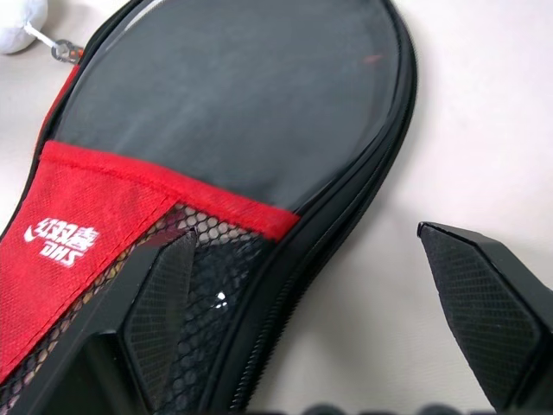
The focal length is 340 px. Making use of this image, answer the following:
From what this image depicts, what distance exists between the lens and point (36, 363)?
0.379 feet

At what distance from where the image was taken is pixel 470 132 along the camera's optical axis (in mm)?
142

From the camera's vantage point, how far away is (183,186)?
13.6 cm

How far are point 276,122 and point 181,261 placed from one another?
0.285 ft

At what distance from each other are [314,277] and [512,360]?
6.8cm

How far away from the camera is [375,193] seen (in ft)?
0.44

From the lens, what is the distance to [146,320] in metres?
0.07

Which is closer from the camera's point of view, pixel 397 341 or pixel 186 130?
pixel 397 341

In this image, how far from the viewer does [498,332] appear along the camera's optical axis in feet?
0.22

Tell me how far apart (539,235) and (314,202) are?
80 millimetres

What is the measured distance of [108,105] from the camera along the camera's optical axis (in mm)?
177

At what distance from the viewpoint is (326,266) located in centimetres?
12.6

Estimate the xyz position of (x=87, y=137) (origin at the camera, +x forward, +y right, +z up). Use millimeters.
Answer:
(169, -91, 36)

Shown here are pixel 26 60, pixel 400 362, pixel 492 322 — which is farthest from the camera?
pixel 26 60

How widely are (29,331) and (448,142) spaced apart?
0.574ft

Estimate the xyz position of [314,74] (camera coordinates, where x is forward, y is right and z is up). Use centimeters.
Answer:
(16.1, 2.1, 6.4)

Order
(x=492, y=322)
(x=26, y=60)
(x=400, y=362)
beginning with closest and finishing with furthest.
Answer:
1. (x=492, y=322)
2. (x=400, y=362)
3. (x=26, y=60)

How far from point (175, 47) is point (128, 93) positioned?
38 millimetres

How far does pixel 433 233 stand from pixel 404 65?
0.09m

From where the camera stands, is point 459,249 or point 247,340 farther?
point 247,340

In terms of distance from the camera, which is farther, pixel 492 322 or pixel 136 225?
pixel 136 225

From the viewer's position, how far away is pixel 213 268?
123mm

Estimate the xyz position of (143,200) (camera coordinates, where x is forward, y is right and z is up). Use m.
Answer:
(0.136, -0.051, 0.004)
